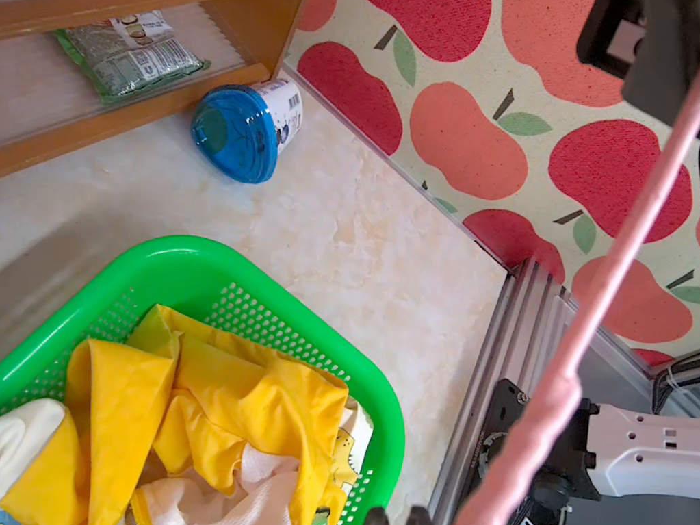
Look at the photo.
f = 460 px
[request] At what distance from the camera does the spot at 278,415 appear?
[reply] Roughly 29.3 cm from the viewpoint.
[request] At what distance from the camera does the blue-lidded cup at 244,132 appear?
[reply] Roughly 49.4 cm from the viewpoint.
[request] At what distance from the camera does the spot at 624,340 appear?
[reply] Roughly 71.1 cm from the viewpoint.
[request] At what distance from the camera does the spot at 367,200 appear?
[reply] Roughly 60.4 cm from the viewpoint.
